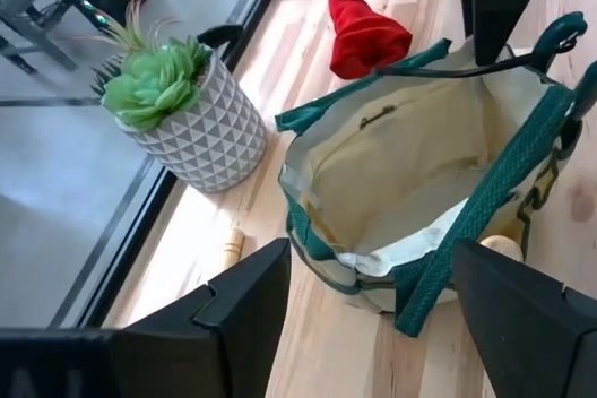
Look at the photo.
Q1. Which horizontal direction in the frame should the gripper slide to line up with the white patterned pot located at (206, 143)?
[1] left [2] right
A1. [1]

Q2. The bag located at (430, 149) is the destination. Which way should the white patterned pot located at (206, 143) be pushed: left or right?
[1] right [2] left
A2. [1]

